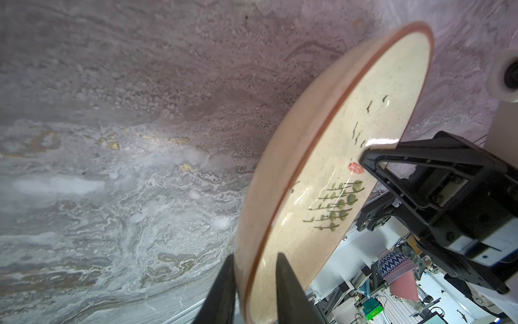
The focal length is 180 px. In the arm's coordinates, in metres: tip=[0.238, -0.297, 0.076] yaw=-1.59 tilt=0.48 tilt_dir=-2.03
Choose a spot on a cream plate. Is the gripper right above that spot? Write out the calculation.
Cream plate: pixel (303, 222)
Spot straight below the gripper: (219, 179)
Error right in the image ≈ 0.061 m
Error up in the image ≈ -0.043 m
Image right, in the arm's axes = (cos(yaw), sin(yaw)) = (cos(-1.59), sin(-1.59)) = (-0.019, -1.000)
Image up, in the arm's axes = (-sin(yaw), cos(yaw)) = (1.000, -0.019)
Move = error right × image right + error up × image up = 0.061 × (-0.019, -1.000) + (-0.043) × (1.000, -0.019) = (-0.044, -0.060) m
Target = tip + move = (0.238, -0.297) + (-0.044, -0.060) = (0.194, -0.357) m
Distance to move = √((-0.044)² + (-0.060)²) = 0.074 m
Lined up (within 0.02 m)? 0.074 ≥ 0.02, so no
